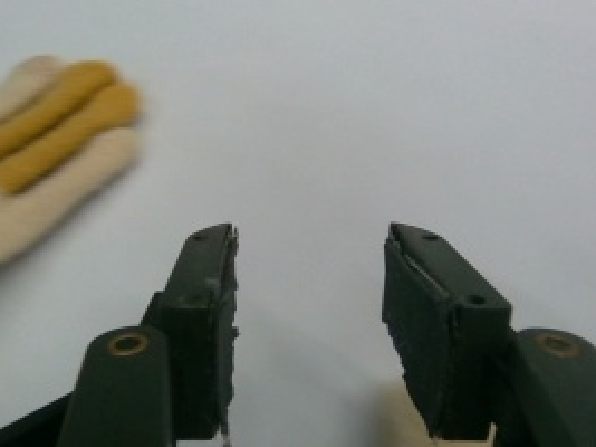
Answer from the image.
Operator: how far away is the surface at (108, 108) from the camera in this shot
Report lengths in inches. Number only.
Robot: 7.2
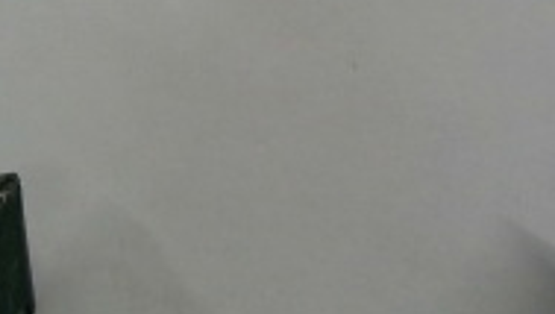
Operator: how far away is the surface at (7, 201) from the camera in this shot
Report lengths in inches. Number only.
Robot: 3.1
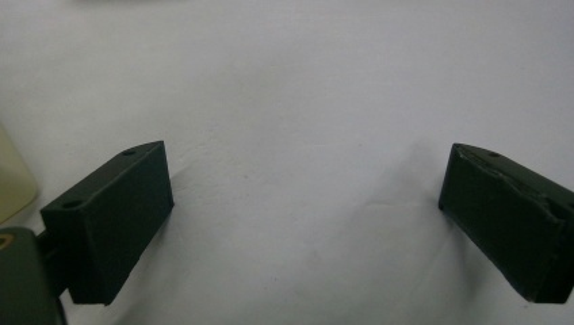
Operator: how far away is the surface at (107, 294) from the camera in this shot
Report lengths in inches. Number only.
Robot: 2.5
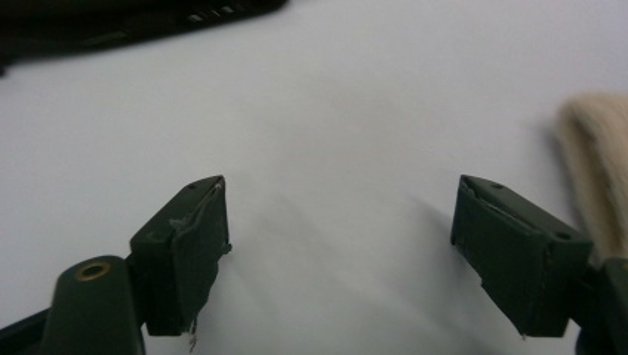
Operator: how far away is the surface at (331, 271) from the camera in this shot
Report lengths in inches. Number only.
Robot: 4.1
